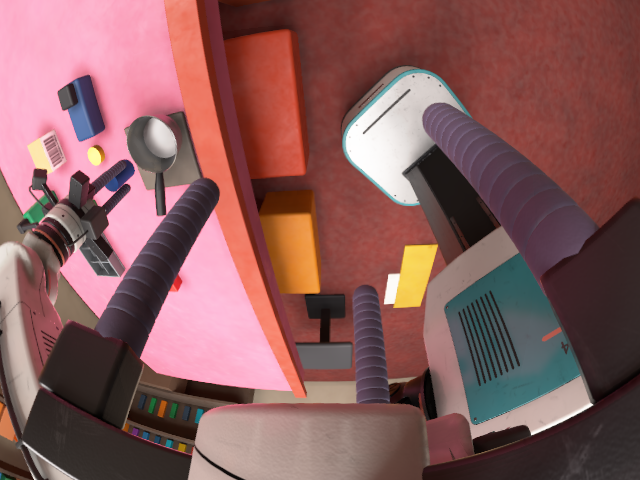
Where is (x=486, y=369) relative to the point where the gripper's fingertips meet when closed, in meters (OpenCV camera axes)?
(0.199, 0.178, 0.132)

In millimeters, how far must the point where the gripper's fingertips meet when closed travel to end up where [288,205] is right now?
1195

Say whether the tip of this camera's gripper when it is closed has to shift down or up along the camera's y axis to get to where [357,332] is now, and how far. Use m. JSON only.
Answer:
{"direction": "down", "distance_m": 0.069}

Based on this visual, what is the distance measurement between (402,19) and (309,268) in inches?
51.56

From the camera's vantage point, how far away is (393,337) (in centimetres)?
238.9

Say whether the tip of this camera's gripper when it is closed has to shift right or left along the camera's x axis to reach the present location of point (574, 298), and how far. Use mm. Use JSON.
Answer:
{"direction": "right", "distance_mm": 30}

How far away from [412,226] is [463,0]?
1.261m

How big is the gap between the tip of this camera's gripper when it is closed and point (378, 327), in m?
0.072

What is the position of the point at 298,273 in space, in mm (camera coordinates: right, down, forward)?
(-119, 185, 1504)

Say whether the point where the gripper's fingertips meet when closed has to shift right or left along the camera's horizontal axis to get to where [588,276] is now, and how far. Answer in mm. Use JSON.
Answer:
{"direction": "right", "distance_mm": 33}

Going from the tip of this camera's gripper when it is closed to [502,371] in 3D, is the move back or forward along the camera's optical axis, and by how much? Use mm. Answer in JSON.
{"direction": "forward", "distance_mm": 112}

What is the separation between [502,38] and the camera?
83.0 cm

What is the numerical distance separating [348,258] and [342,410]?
1.724m

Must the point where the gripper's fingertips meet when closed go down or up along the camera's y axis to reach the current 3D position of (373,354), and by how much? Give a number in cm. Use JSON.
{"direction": "down", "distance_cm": 7.7}

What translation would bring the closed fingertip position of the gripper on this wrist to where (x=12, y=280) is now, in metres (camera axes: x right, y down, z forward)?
(-0.313, 0.057, 0.006)

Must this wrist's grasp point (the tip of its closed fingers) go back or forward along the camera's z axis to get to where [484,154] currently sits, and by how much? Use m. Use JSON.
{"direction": "back", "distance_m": 0.081}

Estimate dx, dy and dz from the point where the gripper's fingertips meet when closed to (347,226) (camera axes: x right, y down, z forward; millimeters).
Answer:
(152, -61, 1444)

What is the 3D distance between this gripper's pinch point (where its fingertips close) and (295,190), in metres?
1.315

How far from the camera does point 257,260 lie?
25.63 inches

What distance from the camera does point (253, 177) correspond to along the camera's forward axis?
44.61 inches
